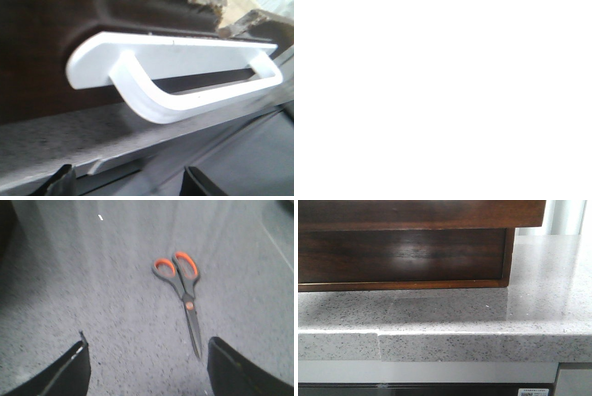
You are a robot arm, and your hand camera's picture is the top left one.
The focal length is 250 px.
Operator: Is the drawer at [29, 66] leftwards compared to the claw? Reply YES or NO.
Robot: YES
